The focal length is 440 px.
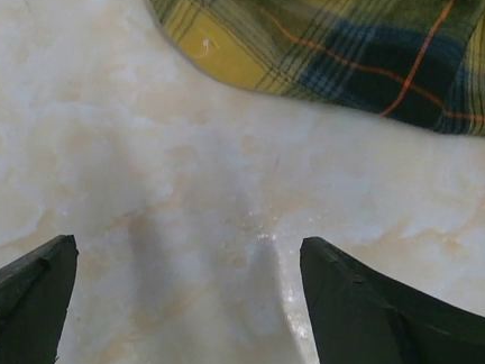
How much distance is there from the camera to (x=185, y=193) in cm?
18.5

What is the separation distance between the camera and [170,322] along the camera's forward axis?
17.3cm

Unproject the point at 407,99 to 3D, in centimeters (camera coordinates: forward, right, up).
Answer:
(18.7, 6.7, 3.4)

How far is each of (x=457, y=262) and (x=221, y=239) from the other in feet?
0.33

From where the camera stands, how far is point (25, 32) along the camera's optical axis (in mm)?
191

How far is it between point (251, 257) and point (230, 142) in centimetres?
5.0

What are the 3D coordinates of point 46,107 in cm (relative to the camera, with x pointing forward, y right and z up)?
(18.5, -8.5, 3.3)

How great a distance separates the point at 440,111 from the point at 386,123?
0.02 m

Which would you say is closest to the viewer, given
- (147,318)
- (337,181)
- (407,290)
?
(407,290)

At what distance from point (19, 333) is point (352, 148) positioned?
150 mm

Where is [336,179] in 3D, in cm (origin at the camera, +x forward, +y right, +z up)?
(19.5, 4.0, 0.1)

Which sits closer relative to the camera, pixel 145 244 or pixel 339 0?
pixel 145 244

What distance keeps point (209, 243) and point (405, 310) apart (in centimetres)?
10.2

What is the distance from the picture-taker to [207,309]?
176 mm

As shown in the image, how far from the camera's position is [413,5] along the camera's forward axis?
0.20 m

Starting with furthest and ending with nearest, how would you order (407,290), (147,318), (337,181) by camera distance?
(337,181), (147,318), (407,290)

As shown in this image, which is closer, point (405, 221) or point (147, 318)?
point (147, 318)

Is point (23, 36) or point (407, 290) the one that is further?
point (23, 36)

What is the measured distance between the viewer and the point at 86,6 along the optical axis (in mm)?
197

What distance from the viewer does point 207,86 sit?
0.20 metres

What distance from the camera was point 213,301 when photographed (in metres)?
0.18

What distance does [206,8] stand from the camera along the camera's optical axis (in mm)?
177

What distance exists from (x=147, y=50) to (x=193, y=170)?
0.06 m
